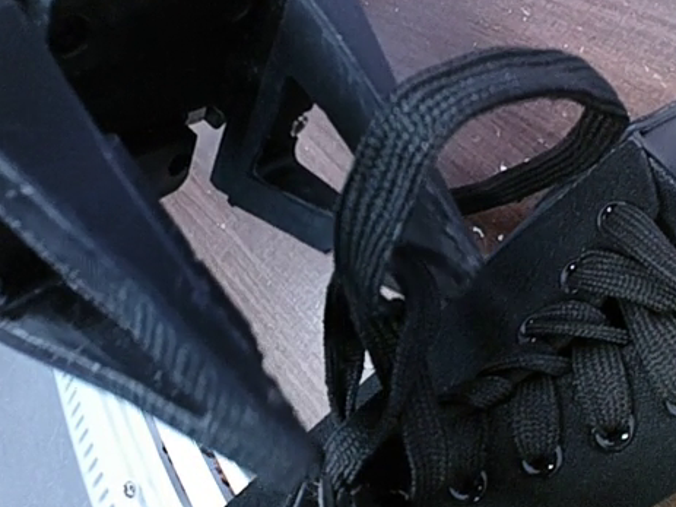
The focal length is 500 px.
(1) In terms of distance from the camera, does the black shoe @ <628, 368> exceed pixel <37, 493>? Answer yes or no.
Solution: No.
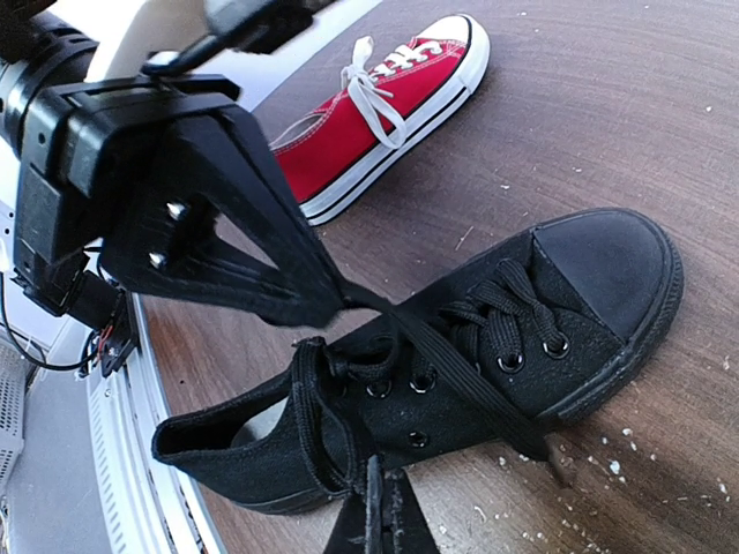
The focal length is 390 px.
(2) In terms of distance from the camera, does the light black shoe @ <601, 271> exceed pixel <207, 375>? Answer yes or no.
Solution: No.
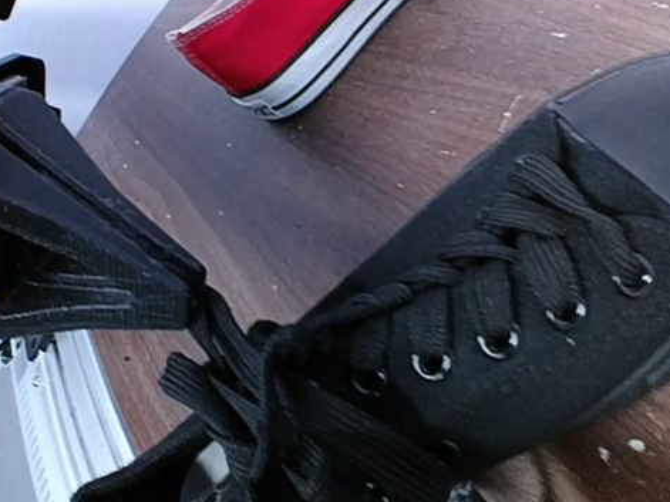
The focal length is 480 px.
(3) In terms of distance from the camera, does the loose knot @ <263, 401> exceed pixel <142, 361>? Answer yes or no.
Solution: No.
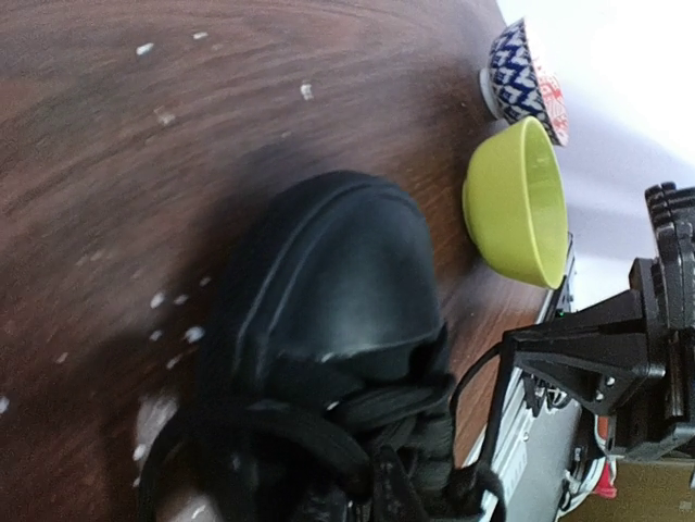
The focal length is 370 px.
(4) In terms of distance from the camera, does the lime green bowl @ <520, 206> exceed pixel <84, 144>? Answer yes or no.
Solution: Yes.
